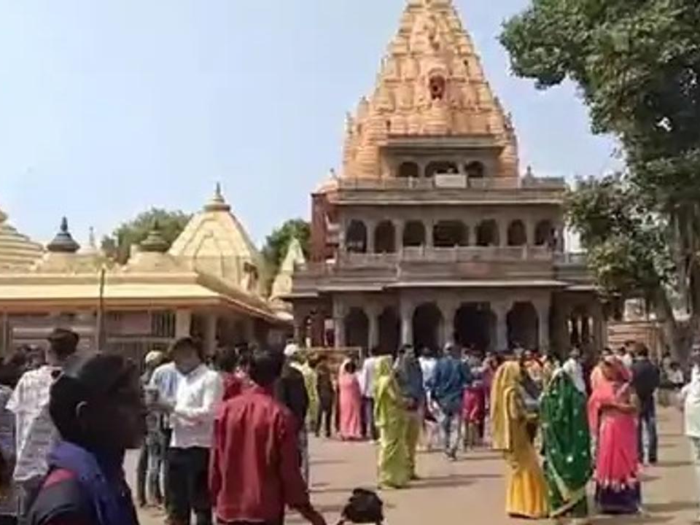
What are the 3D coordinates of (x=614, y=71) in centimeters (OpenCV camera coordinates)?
(524, -378, 2356)

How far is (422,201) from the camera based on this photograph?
44468mm

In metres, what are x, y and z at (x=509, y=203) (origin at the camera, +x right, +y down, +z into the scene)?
(6.02, -2.22, 45.08)

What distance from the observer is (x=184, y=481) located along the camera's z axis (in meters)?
8.27

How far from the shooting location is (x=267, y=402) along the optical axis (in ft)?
18.0

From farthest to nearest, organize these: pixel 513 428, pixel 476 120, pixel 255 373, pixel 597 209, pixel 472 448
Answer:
1. pixel 476 120
2. pixel 597 209
3. pixel 472 448
4. pixel 513 428
5. pixel 255 373

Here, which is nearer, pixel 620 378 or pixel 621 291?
pixel 620 378

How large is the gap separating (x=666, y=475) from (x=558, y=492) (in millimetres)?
4055

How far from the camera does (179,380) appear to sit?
29.4 feet

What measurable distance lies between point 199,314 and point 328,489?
2028 cm

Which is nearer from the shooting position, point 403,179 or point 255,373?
point 255,373

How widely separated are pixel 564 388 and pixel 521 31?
18962 mm

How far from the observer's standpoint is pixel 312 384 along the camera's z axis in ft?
68.5

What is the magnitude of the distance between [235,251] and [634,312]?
2045 cm

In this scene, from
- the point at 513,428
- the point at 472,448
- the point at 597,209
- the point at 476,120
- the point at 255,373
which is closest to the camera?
the point at 255,373

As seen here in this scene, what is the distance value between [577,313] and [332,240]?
11.3 m

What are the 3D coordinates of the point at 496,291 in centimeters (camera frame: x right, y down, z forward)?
(493, 97, 4005)

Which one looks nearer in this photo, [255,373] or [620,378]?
[255,373]

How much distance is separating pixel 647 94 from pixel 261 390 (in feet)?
64.6

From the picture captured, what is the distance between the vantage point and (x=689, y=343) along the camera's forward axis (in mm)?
27499

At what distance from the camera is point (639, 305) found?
5346 cm

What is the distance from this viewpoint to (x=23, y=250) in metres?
42.5

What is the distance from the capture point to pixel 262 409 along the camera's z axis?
17.8 ft
